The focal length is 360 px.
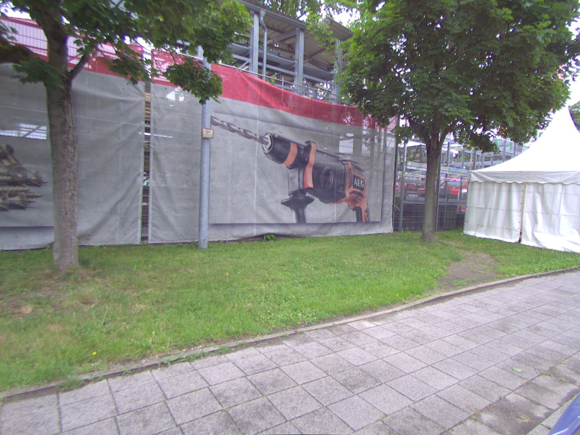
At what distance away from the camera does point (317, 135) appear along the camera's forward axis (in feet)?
33.2

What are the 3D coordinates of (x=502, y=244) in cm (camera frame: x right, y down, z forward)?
(627, 75, 1037)

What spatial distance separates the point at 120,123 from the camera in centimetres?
742

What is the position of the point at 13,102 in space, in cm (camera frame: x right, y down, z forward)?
(-484, -196, 650)

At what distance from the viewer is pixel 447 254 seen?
8.16 metres

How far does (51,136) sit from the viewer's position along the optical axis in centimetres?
501

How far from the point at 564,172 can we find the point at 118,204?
12.1m

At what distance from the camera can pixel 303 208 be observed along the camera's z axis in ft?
33.1

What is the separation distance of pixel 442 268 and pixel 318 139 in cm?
511

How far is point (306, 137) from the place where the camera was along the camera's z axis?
32.8 ft

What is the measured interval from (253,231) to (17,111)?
518 centimetres

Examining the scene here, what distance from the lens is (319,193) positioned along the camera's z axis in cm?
1038

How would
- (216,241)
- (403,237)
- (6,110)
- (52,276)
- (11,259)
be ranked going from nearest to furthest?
(52,276)
(11,259)
(6,110)
(216,241)
(403,237)

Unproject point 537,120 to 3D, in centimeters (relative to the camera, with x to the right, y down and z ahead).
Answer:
(620, -235, 875)

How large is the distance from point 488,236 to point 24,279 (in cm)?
1258

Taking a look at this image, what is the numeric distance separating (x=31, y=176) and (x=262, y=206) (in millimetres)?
4804

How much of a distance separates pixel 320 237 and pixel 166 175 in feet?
14.1

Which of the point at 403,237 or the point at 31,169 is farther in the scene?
the point at 403,237

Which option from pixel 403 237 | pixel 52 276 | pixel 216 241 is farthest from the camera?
pixel 403 237

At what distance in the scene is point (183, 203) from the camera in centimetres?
823

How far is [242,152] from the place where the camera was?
897 cm

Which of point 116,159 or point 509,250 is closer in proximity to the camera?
point 116,159

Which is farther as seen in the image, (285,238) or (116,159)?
(285,238)
